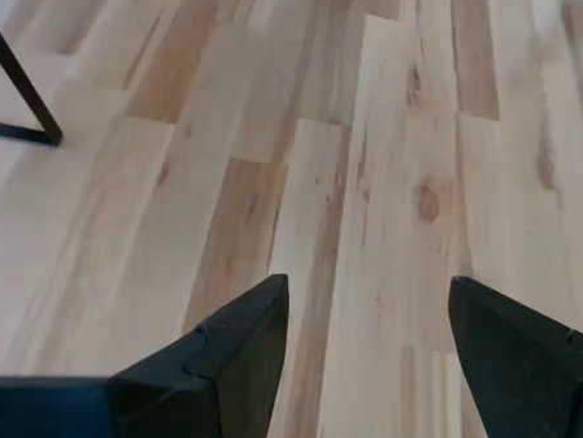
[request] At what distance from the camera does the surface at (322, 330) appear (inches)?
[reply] 10
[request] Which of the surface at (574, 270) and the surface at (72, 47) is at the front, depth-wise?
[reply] surface at (574, 270)
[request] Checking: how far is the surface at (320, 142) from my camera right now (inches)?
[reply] 13
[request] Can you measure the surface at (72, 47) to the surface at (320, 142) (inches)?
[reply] 8
